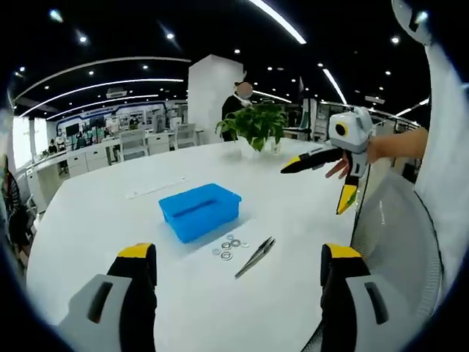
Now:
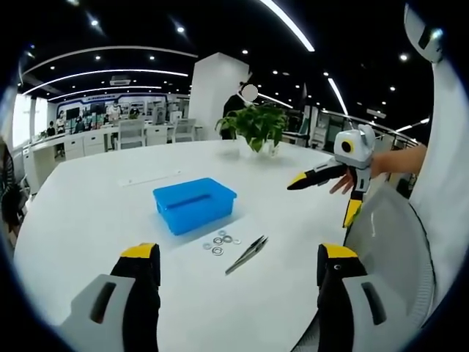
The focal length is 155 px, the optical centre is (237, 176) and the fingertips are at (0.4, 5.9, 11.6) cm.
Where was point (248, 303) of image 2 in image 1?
[257, 304]
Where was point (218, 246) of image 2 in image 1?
[226, 250]
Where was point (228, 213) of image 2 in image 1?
[234, 216]
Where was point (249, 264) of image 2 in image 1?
[258, 267]
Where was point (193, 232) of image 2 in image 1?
[201, 238]
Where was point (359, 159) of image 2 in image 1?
[354, 143]
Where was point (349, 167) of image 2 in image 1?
[345, 151]
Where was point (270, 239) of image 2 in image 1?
[277, 240]
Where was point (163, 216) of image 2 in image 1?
[171, 225]
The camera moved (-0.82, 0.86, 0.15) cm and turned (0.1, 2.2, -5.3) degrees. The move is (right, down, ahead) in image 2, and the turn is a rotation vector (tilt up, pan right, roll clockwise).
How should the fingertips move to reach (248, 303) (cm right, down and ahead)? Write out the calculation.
Match in image 1: (257, 304)
Lens distortion: too large to triangulate
Estimated depth: about 16.0 cm
Right of the camera: about 1.5 cm
Down from the camera: about 17.5 cm
From the fingertips = (right, down, depth) - fingertips = (1.5, 17.5, 16.0) - (0.4, 5.9, 11.6) = (1.1, 11.6, 4.4) cm
Between the fingers? no
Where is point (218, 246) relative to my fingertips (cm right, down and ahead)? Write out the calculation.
Match in image 1: (226, 250)
Lens distortion: small
Corrected for the turn = (226, 250) rotated by (-0.1, -2.2, 5.3) degrees = (213, 249)
Parallax in x = 213 - 218 = -5 px, too small to triangulate
Estimated depth: about 26.5 cm
Right of the camera: about -3.6 cm
Down from the camera: about 12.9 cm
From the fingertips = (right, down, depth) - fingertips = (-3.6, 12.9, 26.5) - (0.4, 5.9, 11.6) = (-4.0, 7.0, 14.9) cm
Between the fingers? no
